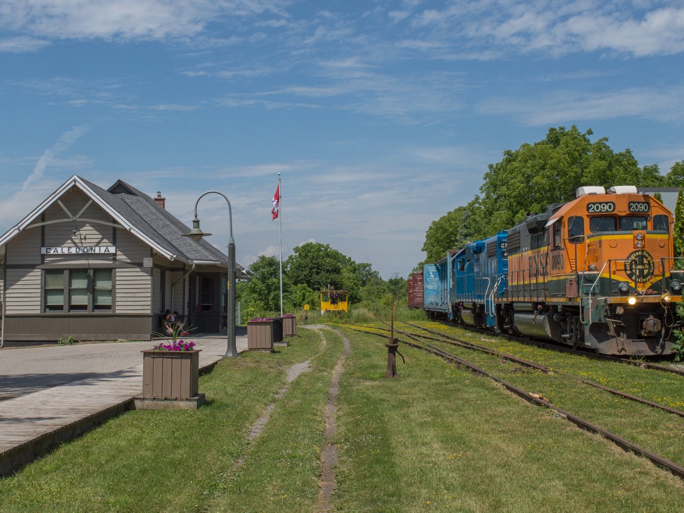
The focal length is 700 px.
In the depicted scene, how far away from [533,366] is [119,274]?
1672cm

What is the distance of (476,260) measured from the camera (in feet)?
101

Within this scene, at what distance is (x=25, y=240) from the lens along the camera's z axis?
1046 inches

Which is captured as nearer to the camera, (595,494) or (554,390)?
(595,494)

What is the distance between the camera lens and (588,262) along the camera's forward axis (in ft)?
57.5

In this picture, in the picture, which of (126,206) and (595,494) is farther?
(126,206)

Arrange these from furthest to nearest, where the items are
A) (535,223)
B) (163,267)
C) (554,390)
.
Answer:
(163,267) → (535,223) → (554,390)

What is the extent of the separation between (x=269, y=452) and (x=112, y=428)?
2319mm

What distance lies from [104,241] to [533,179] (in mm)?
35761

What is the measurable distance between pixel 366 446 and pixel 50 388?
6533 millimetres

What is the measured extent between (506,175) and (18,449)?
53.4 meters

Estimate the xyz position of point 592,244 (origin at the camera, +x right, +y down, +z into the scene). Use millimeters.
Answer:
(6264, -300, 17509)

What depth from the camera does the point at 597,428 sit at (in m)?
8.68

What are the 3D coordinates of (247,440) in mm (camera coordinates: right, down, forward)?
(-1284, 2489, 9387)

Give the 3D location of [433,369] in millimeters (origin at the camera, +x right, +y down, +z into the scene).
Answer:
(2127, 2648, 16302)

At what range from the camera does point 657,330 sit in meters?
16.1

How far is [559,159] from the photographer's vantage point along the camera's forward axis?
52.3 meters

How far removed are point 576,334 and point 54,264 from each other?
1903cm

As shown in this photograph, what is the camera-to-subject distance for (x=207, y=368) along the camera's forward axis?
16.0 m

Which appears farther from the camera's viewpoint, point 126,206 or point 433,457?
point 126,206

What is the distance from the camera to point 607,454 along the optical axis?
7731 mm

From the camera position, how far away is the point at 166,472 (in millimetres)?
7428

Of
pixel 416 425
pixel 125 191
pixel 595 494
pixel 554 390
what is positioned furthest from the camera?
pixel 125 191
